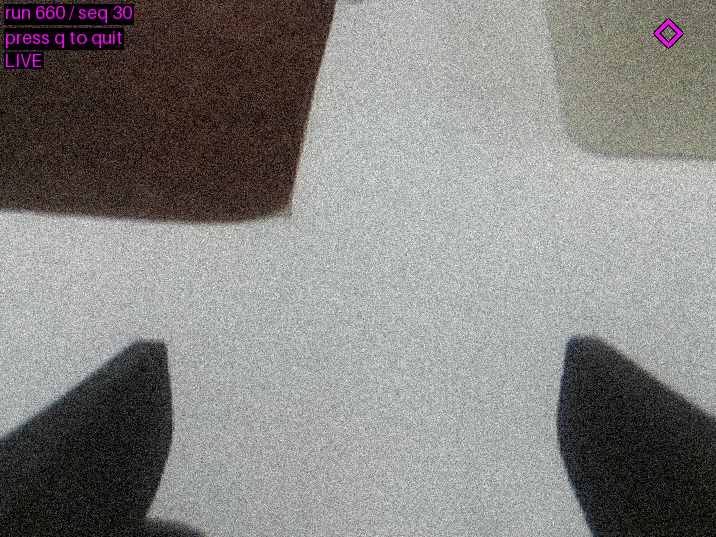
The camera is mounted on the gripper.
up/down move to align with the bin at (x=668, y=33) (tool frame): Up: 1.2 inches
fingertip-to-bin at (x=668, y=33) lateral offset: Right: 7.0 inches
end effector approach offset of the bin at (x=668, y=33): 11.4 inches
